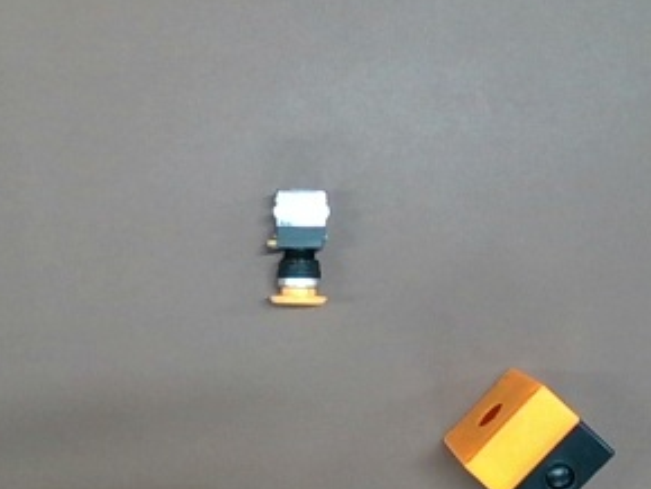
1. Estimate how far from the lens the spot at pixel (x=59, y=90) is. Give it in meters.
0.598 meters.
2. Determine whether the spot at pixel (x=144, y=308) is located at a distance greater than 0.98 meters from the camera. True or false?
False.
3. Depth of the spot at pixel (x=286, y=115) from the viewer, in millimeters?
608 millimeters.
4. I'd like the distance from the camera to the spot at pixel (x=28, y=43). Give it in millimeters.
596 millimeters.
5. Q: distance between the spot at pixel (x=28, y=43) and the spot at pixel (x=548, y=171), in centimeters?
36.8 centimeters.
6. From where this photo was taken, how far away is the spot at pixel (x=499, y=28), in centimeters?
61.6 centimeters.
